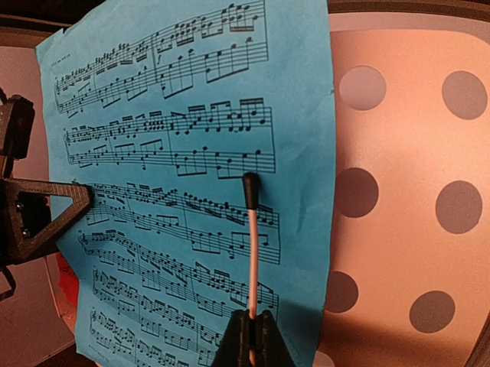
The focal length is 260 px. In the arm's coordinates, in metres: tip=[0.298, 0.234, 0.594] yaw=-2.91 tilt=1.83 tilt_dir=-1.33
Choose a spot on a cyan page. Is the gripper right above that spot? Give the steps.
Cyan page: pixel (168, 191)
Going straight down, the gripper lands at: (253, 320)
Error right in the image ≈ -0.044 m
Error up in the image ≈ 0.043 m
Image right, in the arm's axes = (cos(yaw), sin(yaw)) = (cos(-2.91), sin(-2.91)) = (-0.973, -0.230)
Image up, in the arm's axes = (-sin(yaw), cos(yaw)) = (0.230, -0.973)
Move = error right × image right + error up × image up = -0.044 × (-0.973, -0.230) + 0.043 × (0.230, -0.973) = (0.053, -0.032) m
New position = tip + move = (0.298, 0.234) + (0.053, -0.032) = (0.351, 0.202) m
Distance to move = √(0.053² + (-0.032)²) = 0.062 m
Lined up (within 0.02 m)? 0.062 ≥ 0.02, so no
